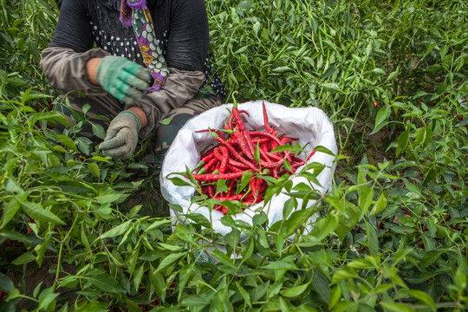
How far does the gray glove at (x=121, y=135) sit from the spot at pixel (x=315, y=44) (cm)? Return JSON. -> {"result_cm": 70}
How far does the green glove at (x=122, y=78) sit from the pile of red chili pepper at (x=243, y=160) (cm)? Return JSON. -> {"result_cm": 43}
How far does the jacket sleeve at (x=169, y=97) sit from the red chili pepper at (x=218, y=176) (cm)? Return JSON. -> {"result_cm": 34}
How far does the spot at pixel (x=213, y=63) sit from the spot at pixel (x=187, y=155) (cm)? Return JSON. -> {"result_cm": 44}
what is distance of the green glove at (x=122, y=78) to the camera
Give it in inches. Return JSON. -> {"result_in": 42}
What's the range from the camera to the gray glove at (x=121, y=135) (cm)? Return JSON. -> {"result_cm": 105}
